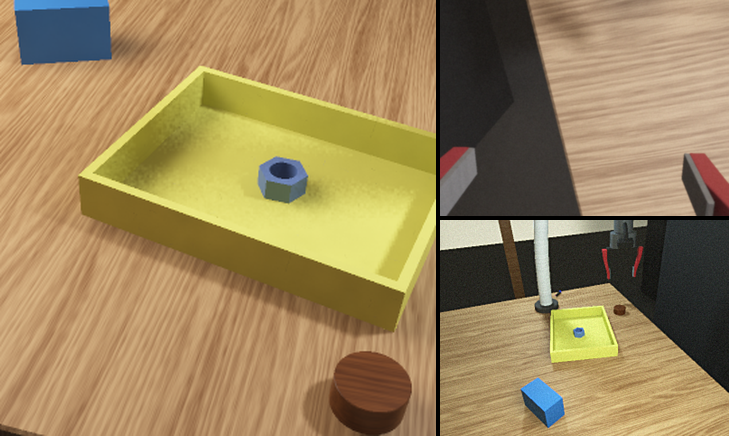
### Please tell me the depth of the spot at pixel (610, 149) as seen from the camera. (Unit: centimetres)
About 24.2 cm.

### How far into the scene is the spot at pixel (617, 185), counting from the camera? (Unit: centimetres)
25.1 cm.

### In this picture, how far from the camera is the spot at pixel (601, 110)? (Unit: centimetres)
That's 23.3 cm.

### Find the depth of the spot at pixel (490, 190). (Unit: centimetres)
The spot at pixel (490, 190) sits about 108.3 cm away.

### What's the depth of the spot at pixel (594, 62) in this frame? (Unit: centimetres)
The camera is 22.3 cm from the spot at pixel (594, 62).

### Find the depth of the spot at pixel (466, 73). (Unit: centimetres)
Depth: 72.2 cm.

